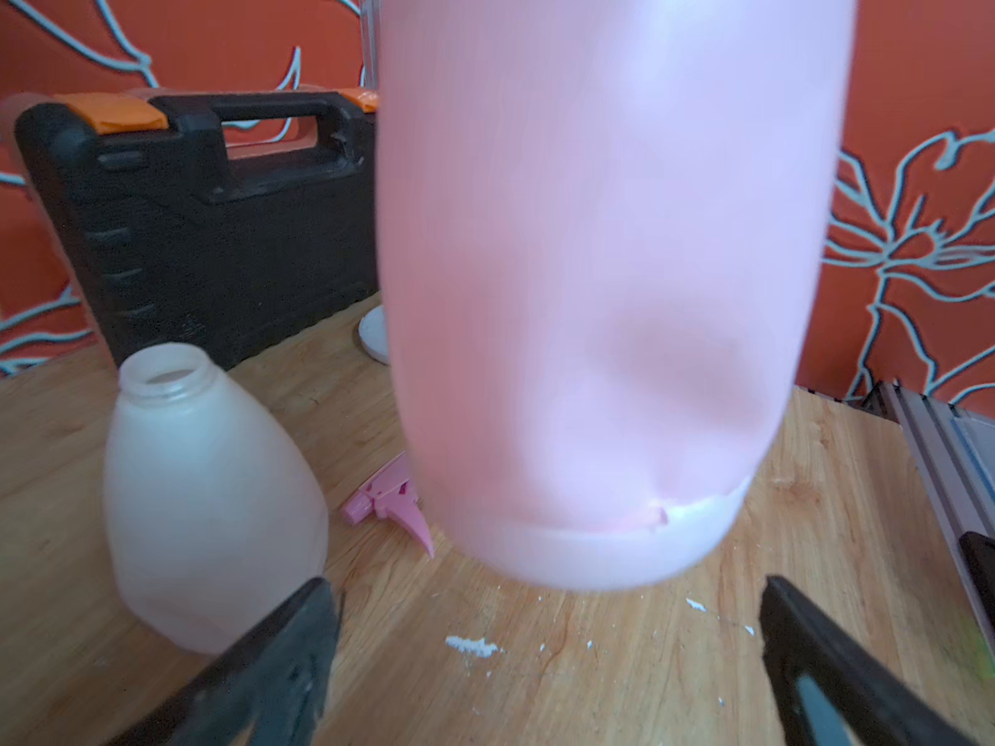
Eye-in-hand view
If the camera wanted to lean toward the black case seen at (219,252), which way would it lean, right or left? Left.
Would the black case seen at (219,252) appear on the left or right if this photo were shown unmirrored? Left.
